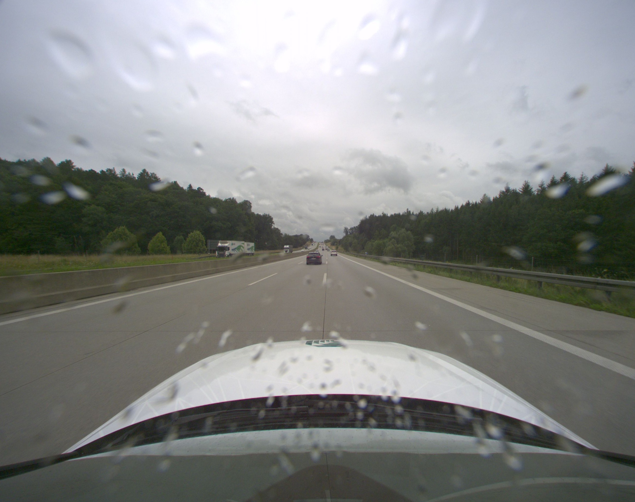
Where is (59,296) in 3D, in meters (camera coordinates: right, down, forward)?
(-8.39, 1.47, 7.59)

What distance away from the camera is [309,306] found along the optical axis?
658cm

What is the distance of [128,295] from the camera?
8.69m

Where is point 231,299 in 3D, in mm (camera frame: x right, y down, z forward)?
(-2942, 1598, 7756)

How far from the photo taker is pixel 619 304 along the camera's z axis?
5653 millimetres

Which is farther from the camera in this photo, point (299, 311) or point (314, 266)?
point (314, 266)

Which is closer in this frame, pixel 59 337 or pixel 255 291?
pixel 59 337

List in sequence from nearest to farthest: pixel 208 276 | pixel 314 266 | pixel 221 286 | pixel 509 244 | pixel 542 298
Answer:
pixel 542 298, pixel 221 286, pixel 208 276, pixel 314 266, pixel 509 244

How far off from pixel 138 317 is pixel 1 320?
10.1 ft

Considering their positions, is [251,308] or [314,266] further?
[314,266]

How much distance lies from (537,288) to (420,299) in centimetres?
406

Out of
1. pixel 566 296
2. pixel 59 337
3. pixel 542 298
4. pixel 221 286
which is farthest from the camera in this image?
pixel 221 286

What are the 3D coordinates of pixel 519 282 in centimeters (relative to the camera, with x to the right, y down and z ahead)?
(817, 133, 980)

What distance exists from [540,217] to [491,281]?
77495 millimetres

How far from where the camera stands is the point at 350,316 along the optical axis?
217 inches

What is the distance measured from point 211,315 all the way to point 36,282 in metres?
6.00

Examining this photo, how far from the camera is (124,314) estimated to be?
5.93m

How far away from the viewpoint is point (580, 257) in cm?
5852

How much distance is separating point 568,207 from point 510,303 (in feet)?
278

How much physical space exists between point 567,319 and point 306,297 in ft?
21.3

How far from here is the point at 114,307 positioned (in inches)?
266

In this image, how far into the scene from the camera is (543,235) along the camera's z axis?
63.0 metres

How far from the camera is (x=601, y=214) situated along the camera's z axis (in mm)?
58267
